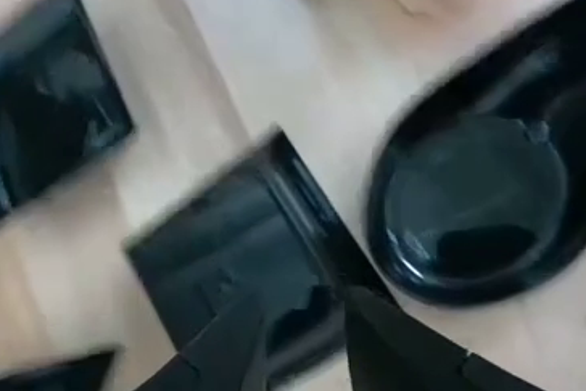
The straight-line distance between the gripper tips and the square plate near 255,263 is 0.039m.
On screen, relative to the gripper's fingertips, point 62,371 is lower.
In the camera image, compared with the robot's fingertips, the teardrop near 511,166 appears higher.
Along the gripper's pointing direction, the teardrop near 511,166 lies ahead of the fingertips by 0.020m.
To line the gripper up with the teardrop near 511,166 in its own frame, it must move 0.027m up.
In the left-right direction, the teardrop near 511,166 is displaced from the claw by 0.045m right.
